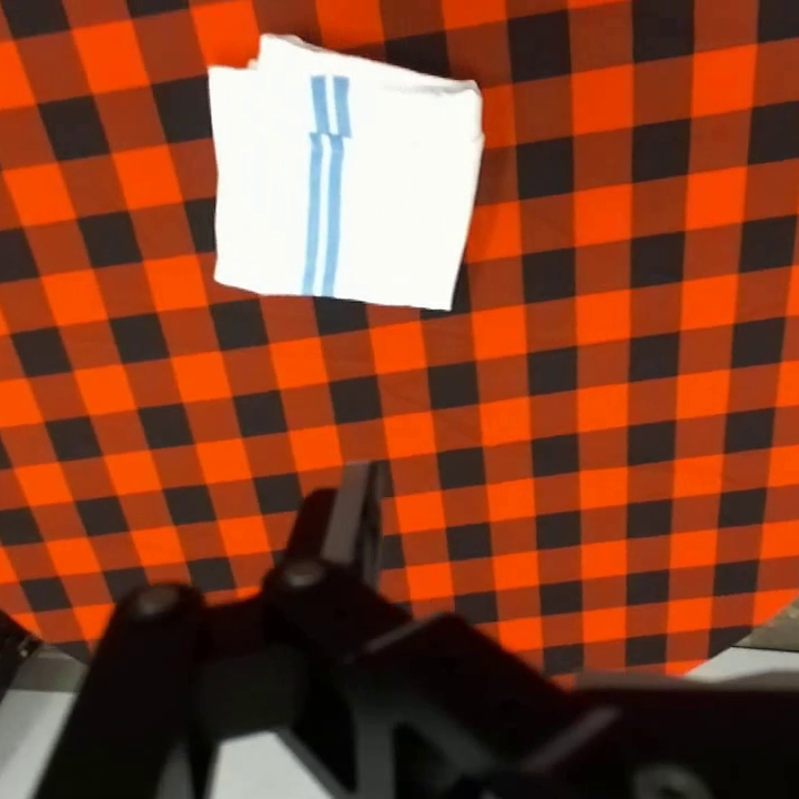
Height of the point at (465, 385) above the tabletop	0.0 centimeters
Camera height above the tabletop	58.0 centimeters
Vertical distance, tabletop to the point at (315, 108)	4.0 centimeters
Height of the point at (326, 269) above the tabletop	3.9 centimeters
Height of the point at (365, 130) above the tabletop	3.8 centimeters
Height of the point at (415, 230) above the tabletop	3.7 centimeters
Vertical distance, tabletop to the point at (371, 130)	3.8 centimeters
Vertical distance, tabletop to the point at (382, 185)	3.7 centimeters
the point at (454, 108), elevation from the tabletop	4.1 centimeters
